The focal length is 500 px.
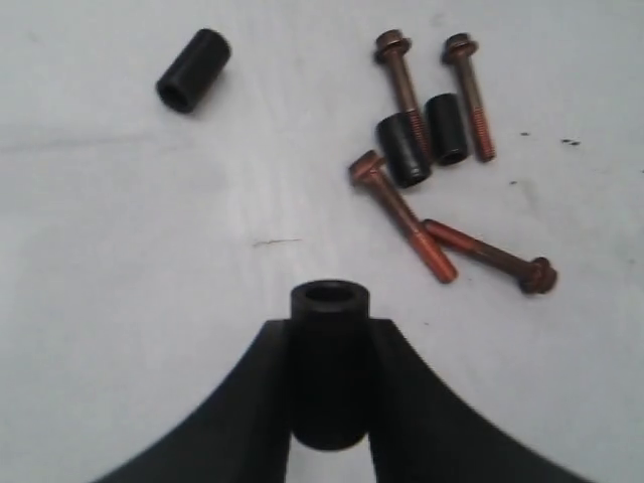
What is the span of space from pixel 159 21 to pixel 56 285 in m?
0.121

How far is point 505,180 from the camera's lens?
27.4cm

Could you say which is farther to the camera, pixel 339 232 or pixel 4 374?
pixel 339 232

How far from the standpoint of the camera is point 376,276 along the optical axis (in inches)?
8.65

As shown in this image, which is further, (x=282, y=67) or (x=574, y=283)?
(x=574, y=283)

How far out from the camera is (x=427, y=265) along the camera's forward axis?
0.233m

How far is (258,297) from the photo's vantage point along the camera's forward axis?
194mm

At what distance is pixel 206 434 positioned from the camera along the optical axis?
7.1cm

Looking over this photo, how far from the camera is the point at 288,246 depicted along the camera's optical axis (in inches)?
8.15

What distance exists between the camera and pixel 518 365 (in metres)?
0.235

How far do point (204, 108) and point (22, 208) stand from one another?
0.080 m

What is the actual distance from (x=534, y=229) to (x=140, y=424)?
0.700ft

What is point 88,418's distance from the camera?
0.159 metres

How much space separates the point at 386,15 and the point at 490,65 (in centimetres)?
7.2

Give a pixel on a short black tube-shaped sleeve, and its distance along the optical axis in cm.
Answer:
(330, 366), 10.2 cm

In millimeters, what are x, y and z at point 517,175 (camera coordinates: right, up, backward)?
(109, 25, -279)

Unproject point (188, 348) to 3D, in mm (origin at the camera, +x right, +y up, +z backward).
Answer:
(-48, -46, -178)

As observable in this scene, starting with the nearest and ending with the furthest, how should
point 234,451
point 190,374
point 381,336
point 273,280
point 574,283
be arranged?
point 234,451 < point 381,336 < point 190,374 < point 273,280 < point 574,283
